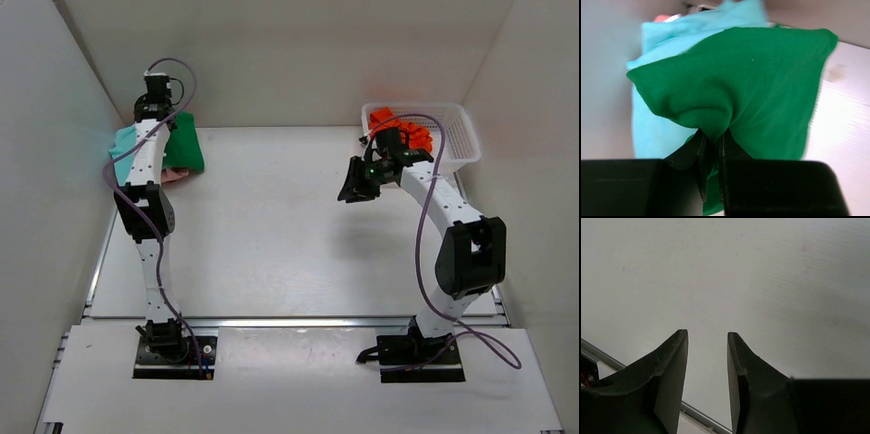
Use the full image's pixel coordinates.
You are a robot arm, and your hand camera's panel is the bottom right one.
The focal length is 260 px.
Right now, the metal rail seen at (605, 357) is 449 mm from the gripper tips.
